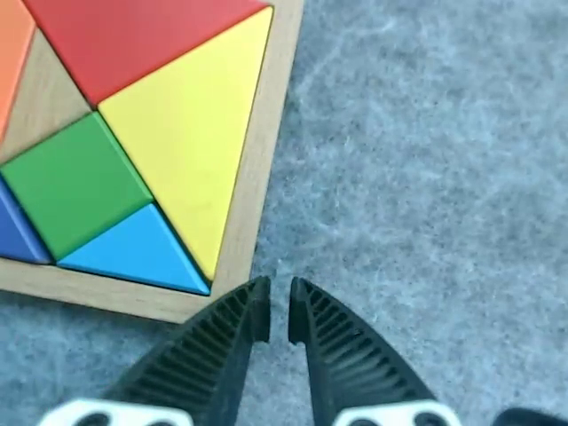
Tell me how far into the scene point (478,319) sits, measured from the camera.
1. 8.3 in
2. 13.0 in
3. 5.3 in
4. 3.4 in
3
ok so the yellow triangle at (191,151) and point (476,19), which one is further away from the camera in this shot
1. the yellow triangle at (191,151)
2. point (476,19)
2
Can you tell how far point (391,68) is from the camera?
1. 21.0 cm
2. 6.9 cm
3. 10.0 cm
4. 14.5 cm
4
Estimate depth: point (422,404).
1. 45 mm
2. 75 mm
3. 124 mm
2
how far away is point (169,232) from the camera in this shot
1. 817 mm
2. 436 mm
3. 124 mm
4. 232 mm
3
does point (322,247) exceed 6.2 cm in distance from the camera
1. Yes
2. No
1
